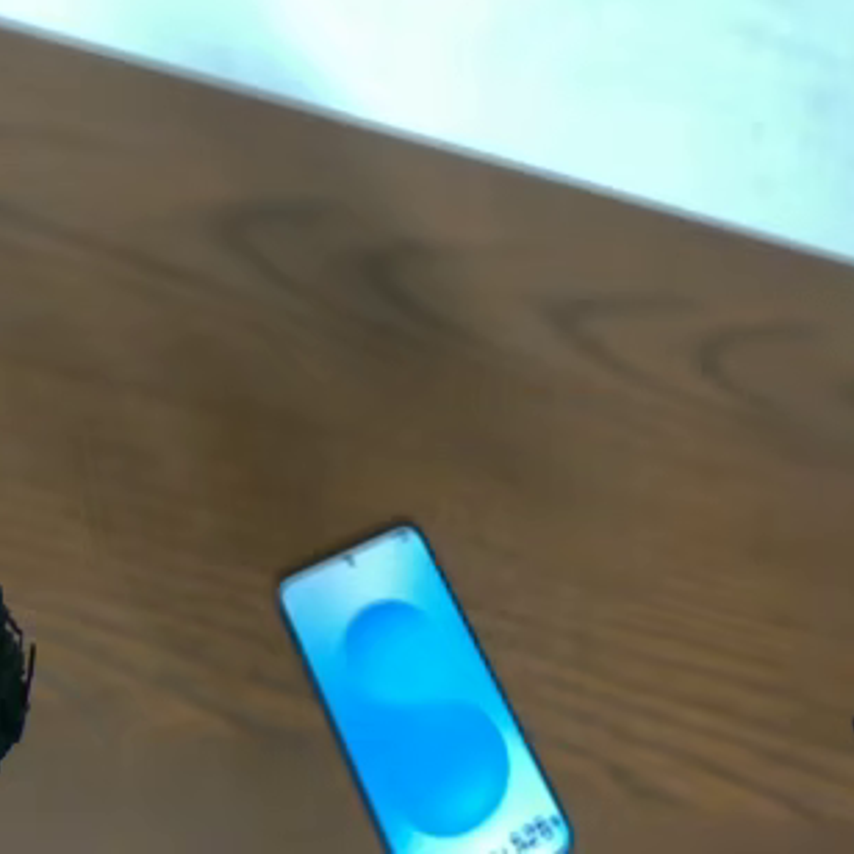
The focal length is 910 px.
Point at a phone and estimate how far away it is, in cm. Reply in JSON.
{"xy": [439, 752], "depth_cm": 38.8}
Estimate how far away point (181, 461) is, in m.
0.43
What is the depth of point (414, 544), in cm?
42.7
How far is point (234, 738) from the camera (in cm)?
37.9
